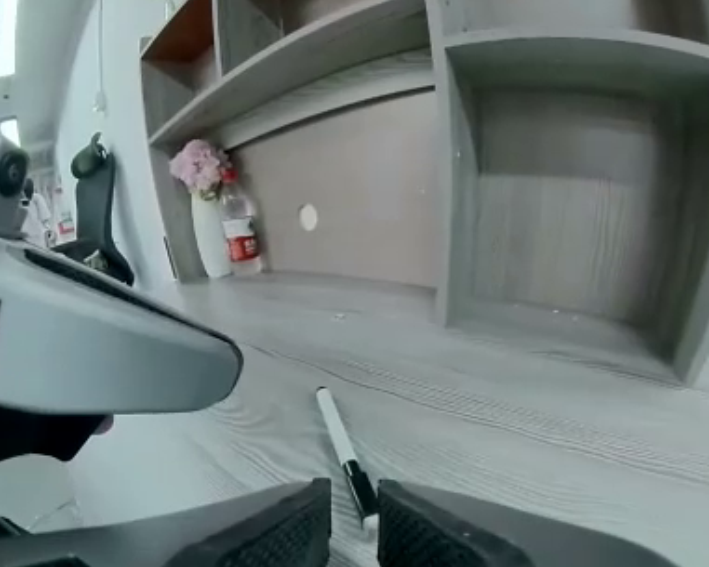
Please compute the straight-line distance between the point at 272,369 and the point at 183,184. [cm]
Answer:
57.2 cm
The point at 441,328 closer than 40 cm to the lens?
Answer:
yep
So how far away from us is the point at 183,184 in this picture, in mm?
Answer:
591 mm
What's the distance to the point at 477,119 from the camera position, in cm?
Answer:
31.5 cm
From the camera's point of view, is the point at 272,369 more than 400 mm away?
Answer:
nope
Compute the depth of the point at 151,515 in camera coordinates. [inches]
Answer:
3.8 in
